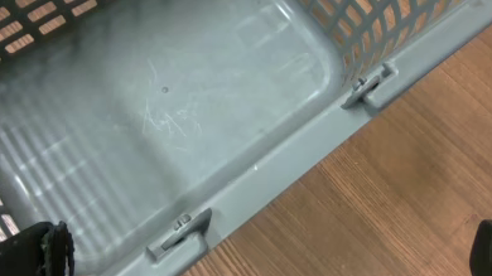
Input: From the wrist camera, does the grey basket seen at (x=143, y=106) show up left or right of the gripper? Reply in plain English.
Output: Aligning the TCP with the grey basket seen at (x=143, y=106) requires a shift to the left.
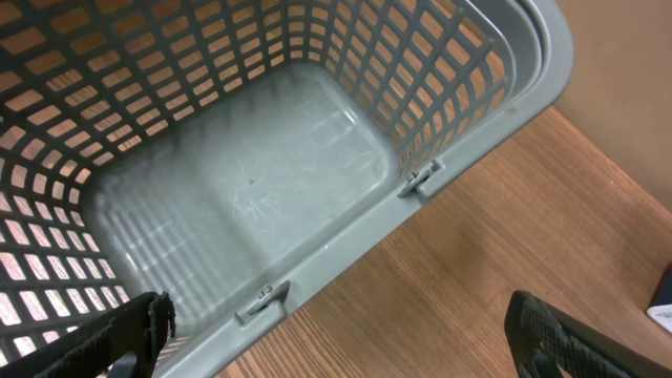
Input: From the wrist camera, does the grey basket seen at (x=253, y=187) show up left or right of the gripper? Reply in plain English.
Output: Aligning the TCP with the grey basket seen at (x=253, y=187) requires a shift to the left.
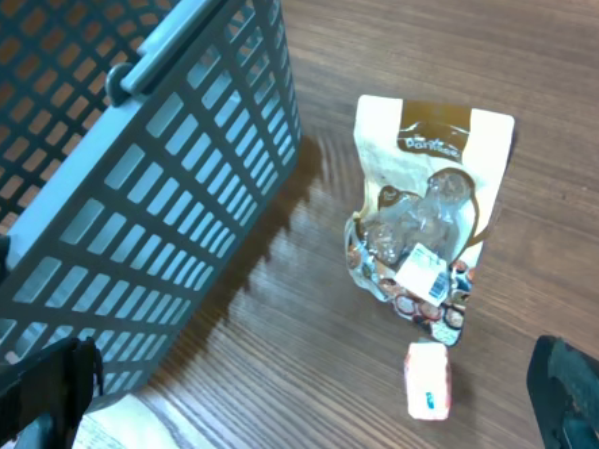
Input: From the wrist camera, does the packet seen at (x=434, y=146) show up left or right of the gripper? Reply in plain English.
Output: Aligning the TCP with the packet seen at (x=434, y=146) requires a shift to the right.
